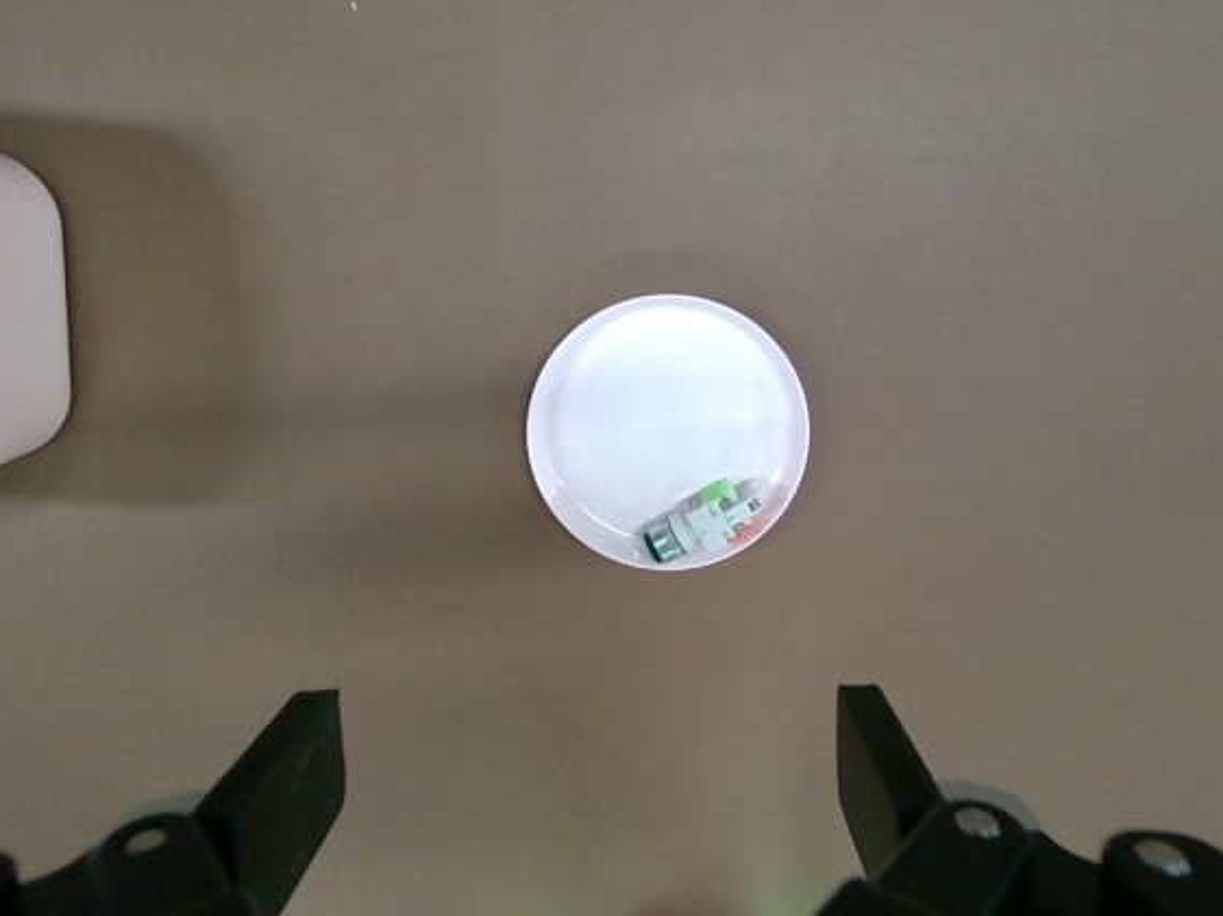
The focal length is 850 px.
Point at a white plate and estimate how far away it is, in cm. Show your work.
Pixel: (643, 394)
Edges: (542, 495), (795, 369)
Apparent size = √((795 - 542)² + (495 - 369)²) = 283 px
True size ≈ 18.6 cm
Distance from the camera = focal length × true size / apparent size = 850 × 18.6 / 283 = 55.9 cm
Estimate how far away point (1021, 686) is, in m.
0.596
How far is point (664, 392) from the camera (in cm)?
56.0
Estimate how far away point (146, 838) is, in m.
0.103
